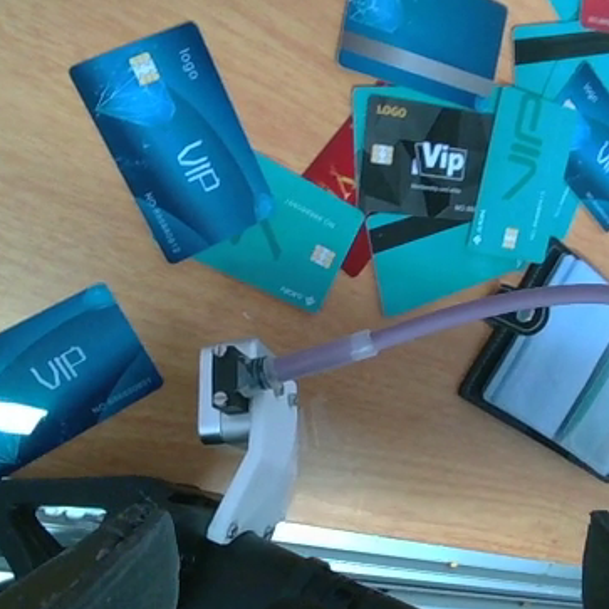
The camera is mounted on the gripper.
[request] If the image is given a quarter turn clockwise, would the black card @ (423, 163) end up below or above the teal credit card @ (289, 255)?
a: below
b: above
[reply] a
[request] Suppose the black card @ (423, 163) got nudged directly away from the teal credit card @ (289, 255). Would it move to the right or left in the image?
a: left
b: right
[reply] b
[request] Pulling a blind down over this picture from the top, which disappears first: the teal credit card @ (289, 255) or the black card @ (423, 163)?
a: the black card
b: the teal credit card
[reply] a
